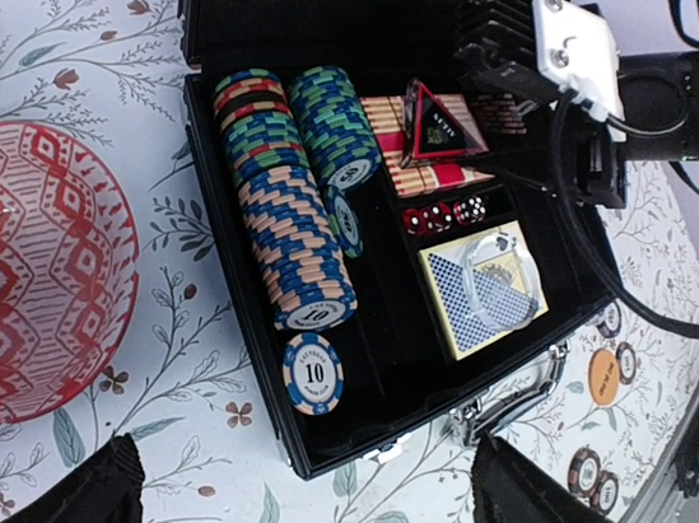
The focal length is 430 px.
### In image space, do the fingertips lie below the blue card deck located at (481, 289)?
Yes.

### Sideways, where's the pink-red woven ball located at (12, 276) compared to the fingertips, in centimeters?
13.7 cm to the left to line up with the pink-red woven ball located at (12, 276).

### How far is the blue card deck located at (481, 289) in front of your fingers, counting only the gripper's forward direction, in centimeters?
14.0 cm from the fingertips.

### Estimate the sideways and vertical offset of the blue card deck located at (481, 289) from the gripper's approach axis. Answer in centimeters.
Aligning the claw with the blue card deck located at (481, 289) in the gripper's frame takes 10.0 cm to the right and 3.7 cm down.

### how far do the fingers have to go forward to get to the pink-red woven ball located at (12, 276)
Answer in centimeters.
8.4 cm or so.

